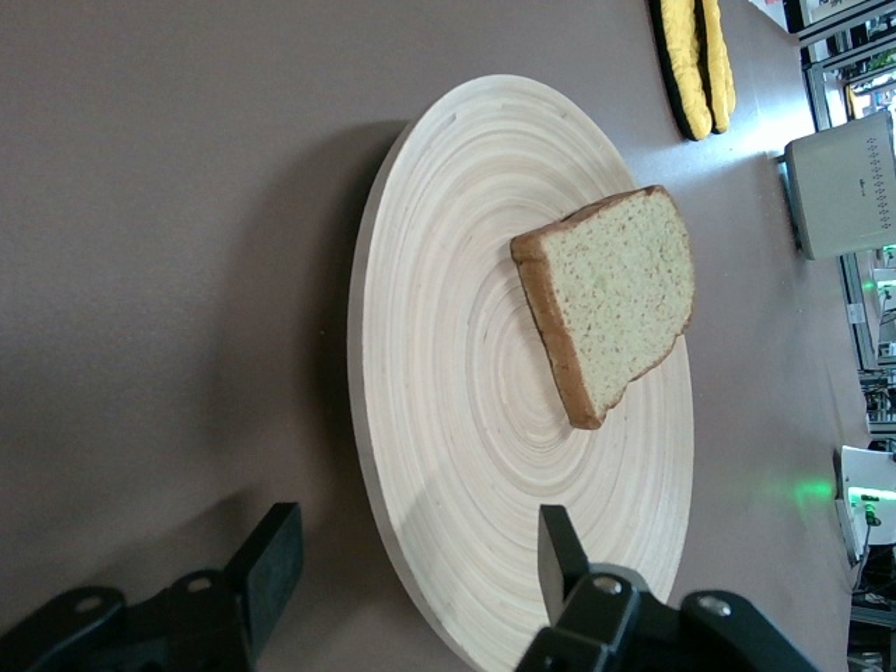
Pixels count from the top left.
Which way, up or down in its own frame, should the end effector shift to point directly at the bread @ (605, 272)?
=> Up
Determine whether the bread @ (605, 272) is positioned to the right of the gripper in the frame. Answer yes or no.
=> Yes
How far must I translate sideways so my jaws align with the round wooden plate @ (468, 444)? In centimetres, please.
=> Right 1.7 cm
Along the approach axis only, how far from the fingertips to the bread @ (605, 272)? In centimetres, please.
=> 16.1 cm
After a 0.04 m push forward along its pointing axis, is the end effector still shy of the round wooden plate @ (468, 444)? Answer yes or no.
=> Yes
